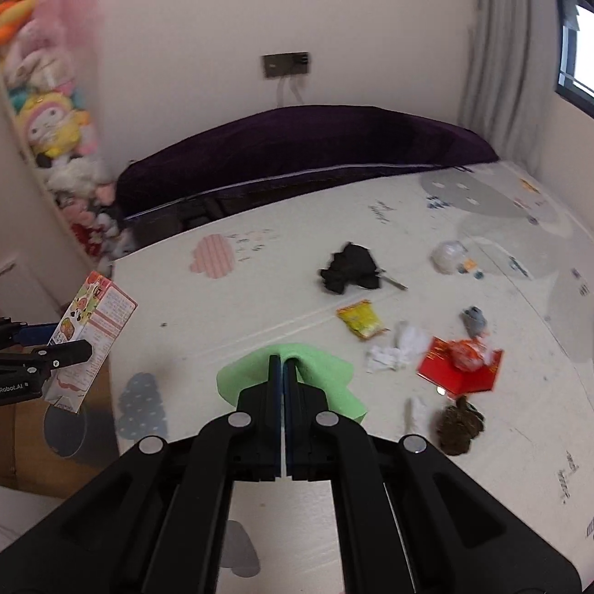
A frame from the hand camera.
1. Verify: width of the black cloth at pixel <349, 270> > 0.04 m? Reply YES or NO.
YES
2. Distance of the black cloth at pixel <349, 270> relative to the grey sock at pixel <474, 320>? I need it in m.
0.264
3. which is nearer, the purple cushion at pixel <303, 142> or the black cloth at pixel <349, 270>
black cloth
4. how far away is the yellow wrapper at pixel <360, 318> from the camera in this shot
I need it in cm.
47.4
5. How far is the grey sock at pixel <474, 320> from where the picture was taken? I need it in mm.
430
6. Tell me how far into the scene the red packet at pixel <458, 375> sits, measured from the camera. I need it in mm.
405
